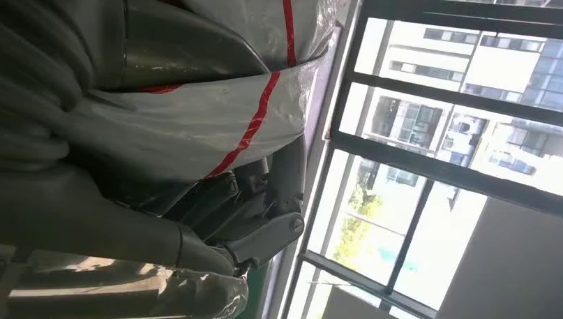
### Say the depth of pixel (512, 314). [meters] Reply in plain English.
Relative to the camera, pixel (512, 314) sits at a depth of 1.49 m.

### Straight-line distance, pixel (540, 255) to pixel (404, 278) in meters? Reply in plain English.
From pixel (540, 255) to pixel (404, 278) it is 0.76 m.

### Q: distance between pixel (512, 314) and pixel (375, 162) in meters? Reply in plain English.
The 3D distance between pixel (512, 314) and pixel (375, 162) comes to 1.10 m.

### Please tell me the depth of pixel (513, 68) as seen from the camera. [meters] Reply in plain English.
Looking through the camera, pixel (513, 68) is about 1.80 m away.

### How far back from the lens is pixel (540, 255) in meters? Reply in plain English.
The z-distance from the camera to pixel (540, 255) is 1.46 m.

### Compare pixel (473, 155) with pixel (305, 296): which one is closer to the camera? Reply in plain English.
Of pixel (473, 155) and pixel (305, 296), the shallower in depth is pixel (473, 155).

